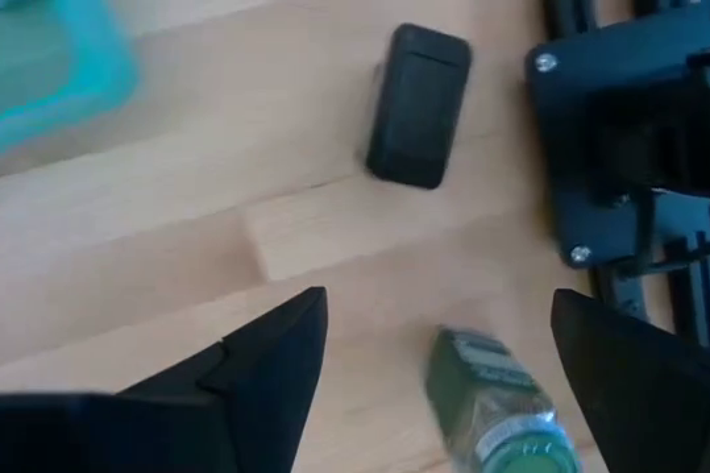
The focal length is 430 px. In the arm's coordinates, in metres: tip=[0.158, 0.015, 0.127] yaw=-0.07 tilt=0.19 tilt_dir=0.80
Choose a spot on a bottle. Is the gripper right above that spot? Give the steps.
Bottle: pixel (506, 439)
Going straight down, the gripper lands at: (392, 215)
Offset right in the image ≈ 0.036 m
Offset up in the image ≈ -0.075 m
Image right, in the arm's axes = (cos(yaw), sin(yaw)) = (cos(-0.07), sin(-0.07)) = (0.998, -0.070)
Image up, in the arm's axes = (-sin(yaw), cos(yaw)) = (0.070, 0.998)
Move = offset right * image right + offset up * image up = 0.036 * (0.998, -0.070) + (-0.075) * (0.070, 0.998) = (0.031, -0.077) m
Goal = tip + move = (0.158, 0.015) + (0.031, -0.077) = (0.189, -0.062) m
Length of the move = sqrt(0.031^2 + (-0.077)^2) = 0.083 m
Lined up (within 0.02 m)? 0.083 >= 0.02, so no
